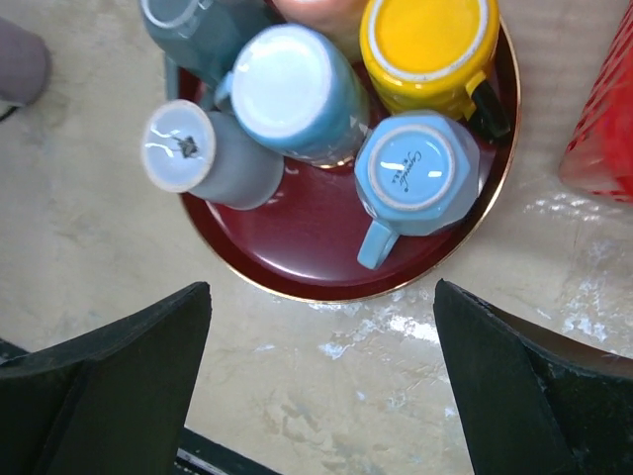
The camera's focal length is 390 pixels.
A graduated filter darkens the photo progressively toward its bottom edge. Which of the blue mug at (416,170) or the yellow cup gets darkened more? the blue mug
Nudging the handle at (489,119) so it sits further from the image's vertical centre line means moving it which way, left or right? right
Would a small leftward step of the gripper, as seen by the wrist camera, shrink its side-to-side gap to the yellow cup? no
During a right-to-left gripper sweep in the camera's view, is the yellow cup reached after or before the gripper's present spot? before
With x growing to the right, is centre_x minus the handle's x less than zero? yes
